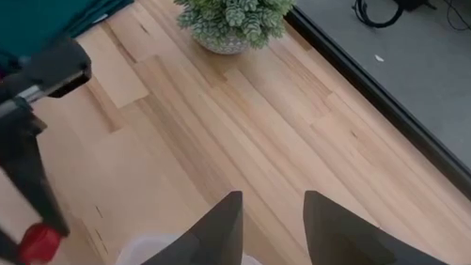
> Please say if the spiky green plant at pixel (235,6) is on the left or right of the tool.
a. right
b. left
b
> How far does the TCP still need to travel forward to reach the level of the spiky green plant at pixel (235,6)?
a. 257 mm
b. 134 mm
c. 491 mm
a
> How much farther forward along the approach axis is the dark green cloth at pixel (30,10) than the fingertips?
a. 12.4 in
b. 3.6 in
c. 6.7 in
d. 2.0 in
a
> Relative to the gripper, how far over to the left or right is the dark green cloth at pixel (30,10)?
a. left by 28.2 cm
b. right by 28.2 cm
a
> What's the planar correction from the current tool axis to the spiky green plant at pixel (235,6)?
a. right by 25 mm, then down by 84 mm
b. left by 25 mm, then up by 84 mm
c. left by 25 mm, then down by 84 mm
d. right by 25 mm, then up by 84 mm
b
